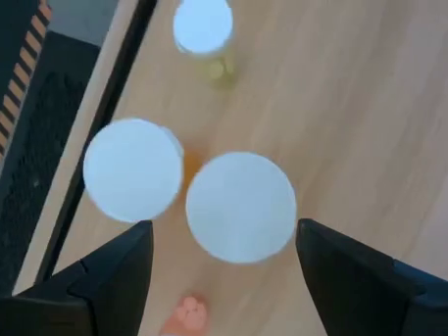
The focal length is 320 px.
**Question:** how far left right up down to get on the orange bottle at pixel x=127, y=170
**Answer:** 3.9cm left, 1.3cm up

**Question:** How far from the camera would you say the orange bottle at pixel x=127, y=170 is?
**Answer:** 13.4cm

